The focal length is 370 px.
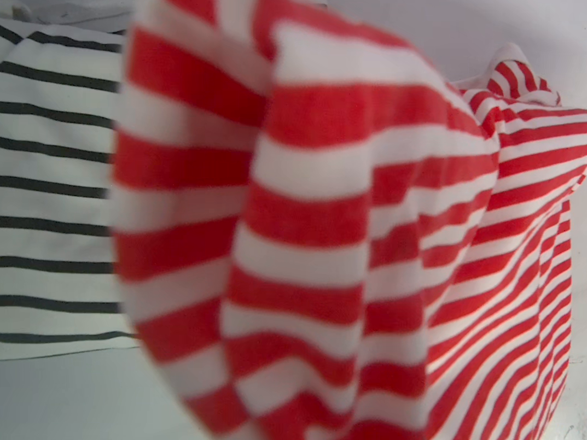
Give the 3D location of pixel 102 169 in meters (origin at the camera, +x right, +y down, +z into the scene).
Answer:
(-0.089, -0.024, 0.202)

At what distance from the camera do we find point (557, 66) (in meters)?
0.18

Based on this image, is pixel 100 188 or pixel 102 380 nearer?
pixel 100 188

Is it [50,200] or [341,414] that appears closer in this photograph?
[341,414]

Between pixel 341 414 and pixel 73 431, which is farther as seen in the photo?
pixel 73 431

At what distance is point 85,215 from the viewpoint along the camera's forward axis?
8.05 inches

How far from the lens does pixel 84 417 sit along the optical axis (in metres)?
0.27

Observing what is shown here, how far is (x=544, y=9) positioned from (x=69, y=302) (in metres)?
0.29

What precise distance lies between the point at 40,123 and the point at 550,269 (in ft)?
0.86

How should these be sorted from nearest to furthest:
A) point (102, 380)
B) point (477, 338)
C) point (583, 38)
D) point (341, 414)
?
1. point (341, 414)
2. point (477, 338)
3. point (583, 38)
4. point (102, 380)

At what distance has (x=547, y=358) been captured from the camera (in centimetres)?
17.8

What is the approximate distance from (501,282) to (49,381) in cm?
26.9

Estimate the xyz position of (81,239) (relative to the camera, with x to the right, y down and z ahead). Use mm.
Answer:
(-99, 7, 206)

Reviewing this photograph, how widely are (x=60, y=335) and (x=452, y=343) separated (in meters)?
0.19

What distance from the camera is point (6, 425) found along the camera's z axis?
0.28 meters

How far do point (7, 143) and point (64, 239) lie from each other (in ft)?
0.16

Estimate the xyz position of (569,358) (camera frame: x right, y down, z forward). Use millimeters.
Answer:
(166, 79, 199)

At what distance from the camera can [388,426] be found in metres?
0.07

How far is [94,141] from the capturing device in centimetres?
20.1

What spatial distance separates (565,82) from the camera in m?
0.18

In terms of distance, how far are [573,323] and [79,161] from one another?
288 mm

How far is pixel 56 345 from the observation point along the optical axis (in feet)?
0.72

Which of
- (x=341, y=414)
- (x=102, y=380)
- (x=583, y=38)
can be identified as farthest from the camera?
(x=102, y=380)
